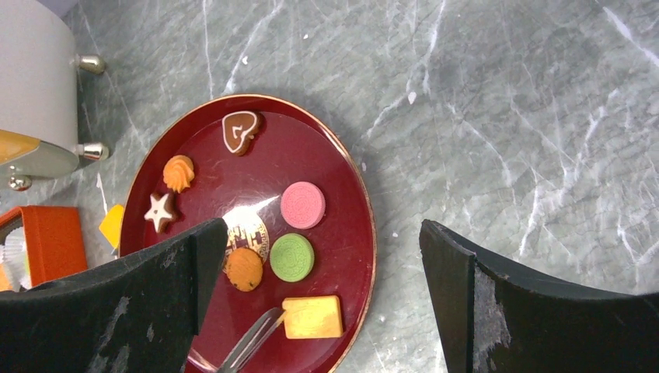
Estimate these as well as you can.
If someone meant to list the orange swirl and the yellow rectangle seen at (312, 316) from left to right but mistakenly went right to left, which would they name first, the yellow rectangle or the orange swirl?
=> The yellow rectangle.
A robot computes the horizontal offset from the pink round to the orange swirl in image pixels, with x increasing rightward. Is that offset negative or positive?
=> Negative.
